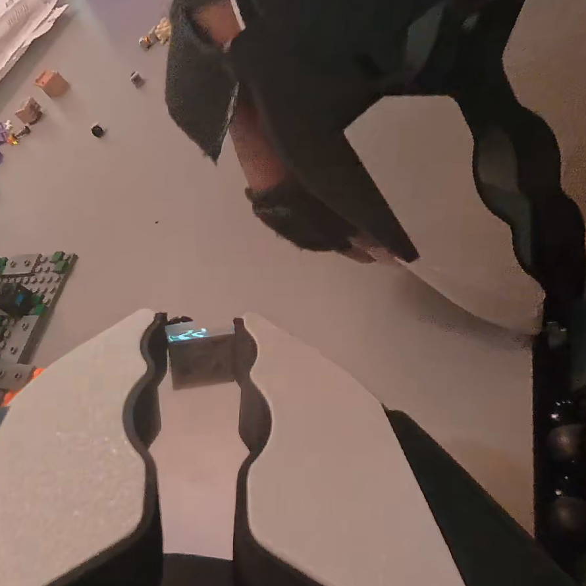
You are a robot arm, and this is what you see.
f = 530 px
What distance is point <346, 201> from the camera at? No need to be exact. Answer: 14 cm.
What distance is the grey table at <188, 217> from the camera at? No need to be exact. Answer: 30 cm.
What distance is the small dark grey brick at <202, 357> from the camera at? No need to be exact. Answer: 12 cm.
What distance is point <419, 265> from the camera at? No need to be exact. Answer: 16 cm.
